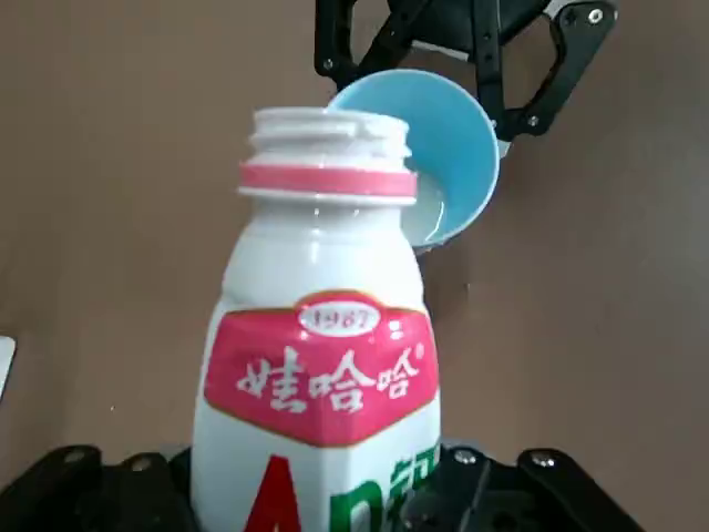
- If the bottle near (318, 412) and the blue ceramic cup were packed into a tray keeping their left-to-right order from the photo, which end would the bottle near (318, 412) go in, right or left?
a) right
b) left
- b
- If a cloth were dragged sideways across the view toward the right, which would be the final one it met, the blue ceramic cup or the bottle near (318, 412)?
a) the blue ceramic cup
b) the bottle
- a
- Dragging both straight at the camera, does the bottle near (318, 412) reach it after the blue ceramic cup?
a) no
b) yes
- a
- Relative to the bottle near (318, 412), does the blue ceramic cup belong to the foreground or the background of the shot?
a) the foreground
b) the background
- b
